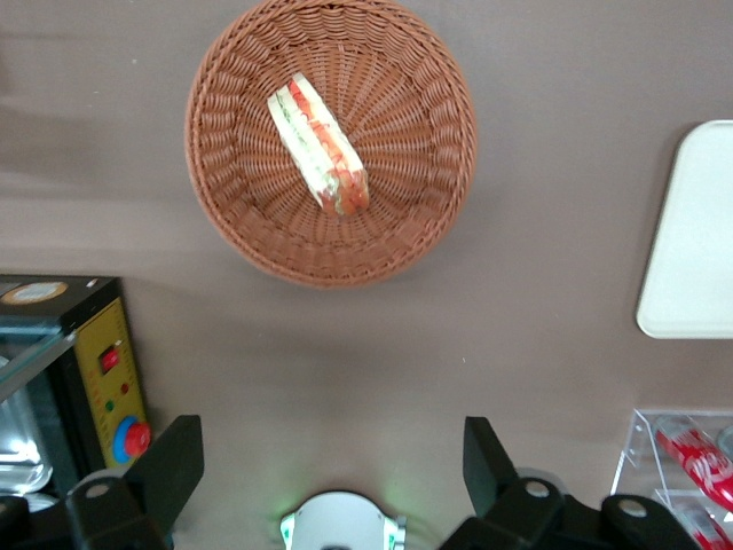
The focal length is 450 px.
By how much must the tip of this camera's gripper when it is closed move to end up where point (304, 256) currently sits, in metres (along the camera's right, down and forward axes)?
(-0.063, -0.081, 0.349)

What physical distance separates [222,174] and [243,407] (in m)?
0.336

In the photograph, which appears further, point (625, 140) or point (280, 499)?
point (280, 499)

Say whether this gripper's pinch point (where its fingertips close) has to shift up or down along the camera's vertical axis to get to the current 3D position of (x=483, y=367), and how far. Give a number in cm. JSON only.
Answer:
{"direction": "down", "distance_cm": 6.5}

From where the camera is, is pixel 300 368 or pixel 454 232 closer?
pixel 454 232

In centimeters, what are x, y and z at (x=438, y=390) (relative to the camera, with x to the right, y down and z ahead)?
(9.5, 15.2, 61.9)

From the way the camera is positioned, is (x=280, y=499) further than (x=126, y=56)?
Yes

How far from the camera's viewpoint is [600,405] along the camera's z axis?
625 millimetres

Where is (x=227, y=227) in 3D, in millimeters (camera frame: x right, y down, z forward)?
(-152, -57, 474)

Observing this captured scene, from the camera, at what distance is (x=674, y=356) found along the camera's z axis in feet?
1.948

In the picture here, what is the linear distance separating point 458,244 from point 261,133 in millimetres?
259

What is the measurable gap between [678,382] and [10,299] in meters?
0.838

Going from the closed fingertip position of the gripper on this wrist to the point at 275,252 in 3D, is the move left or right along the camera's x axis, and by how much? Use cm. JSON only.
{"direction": "left", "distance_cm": 9.4}

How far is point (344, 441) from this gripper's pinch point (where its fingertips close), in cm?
52.6

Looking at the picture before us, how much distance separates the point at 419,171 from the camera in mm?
497

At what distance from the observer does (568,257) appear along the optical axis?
544 millimetres

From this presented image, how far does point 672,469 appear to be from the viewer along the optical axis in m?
0.649

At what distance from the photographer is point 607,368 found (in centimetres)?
60.2

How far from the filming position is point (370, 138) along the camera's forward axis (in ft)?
1.580

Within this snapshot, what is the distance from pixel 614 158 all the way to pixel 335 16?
13.33 inches

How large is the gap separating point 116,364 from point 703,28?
75.1 cm

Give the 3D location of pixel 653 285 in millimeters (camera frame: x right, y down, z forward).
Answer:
(355, 6, 552)

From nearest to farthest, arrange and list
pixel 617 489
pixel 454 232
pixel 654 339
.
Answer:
1. pixel 454 232
2. pixel 654 339
3. pixel 617 489

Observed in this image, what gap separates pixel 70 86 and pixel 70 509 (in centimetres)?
52.9

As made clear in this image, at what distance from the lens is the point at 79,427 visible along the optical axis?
489 millimetres

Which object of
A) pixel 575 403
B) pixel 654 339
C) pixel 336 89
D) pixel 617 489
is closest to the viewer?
pixel 336 89

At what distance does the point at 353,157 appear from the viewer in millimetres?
387
